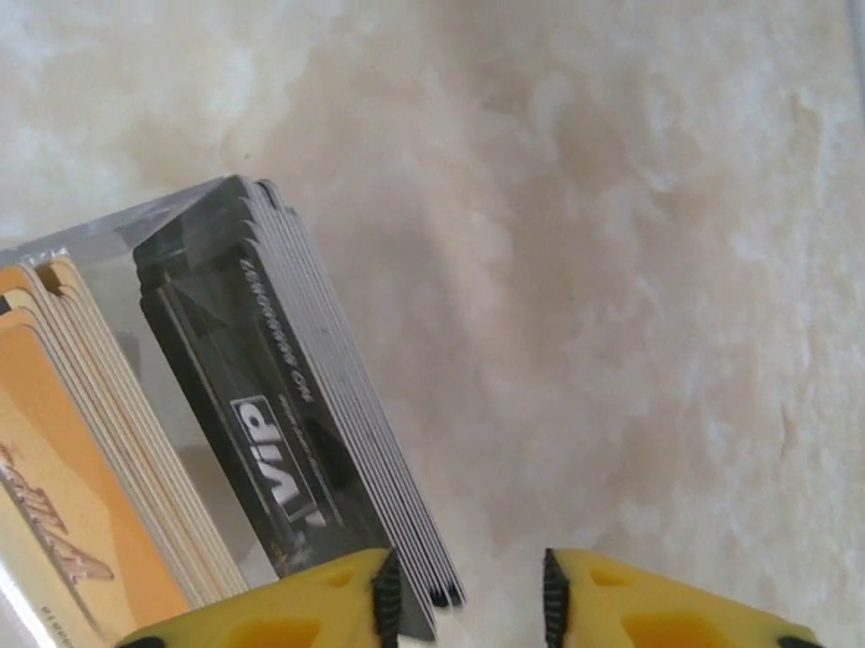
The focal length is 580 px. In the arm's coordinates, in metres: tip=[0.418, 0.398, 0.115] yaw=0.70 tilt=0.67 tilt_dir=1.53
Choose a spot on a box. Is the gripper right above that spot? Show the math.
Box: at (105, 234)
Where the gripper would land: (421, 544)
Error right in the image ≈ -0.055 m
Error up in the image ≈ 0.058 m
Image right, in the arm's axes = (cos(yaw), sin(yaw)) = (cos(0.70), sin(0.70)) = (0.765, 0.644)
Image up, in the arm's axes = (-sin(yaw), cos(yaw)) = (-0.644, 0.765)
Move = error right × image right + error up × image up = -0.055 × (0.765, 0.644) + 0.058 × (-0.644, 0.765) = (-0.079, 0.009) m
New position = tip + move = (0.418, 0.398) + (-0.079, 0.009) = (0.339, 0.407) m
Length of the move = √((-0.079)² + 0.009²) = 0.080 m
Lined up (within 0.02 m)? 0.080 ≥ 0.02, so no
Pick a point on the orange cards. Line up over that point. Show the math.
Orange cards: at (66, 470)
Where the gripper would land: (421, 544)
Error right in the image ≈ -0.060 m
Error up in the image ≈ 0.015 m
Image right, in the arm's axes = (cos(yaw), sin(yaw)) = (cos(0.70), sin(0.70)) = (0.765, 0.644)
Image up, in the arm's axes = (-sin(yaw), cos(yaw)) = (-0.644, 0.765)
Move = error right × image right + error up × image up = -0.060 × (0.765, 0.644) + 0.015 × (-0.644, 0.765) = (-0.056, -0.027) m
New position = tip + move = (0.418, 0.398) + (-0.056, -0.027) = (0.362, 0.371) m
Length of the move = √((-0.056)² + (-0.027)²) = 0.062 m
Already lined up (within 0.02 m)? 0.062 ≥ 0.02, so no
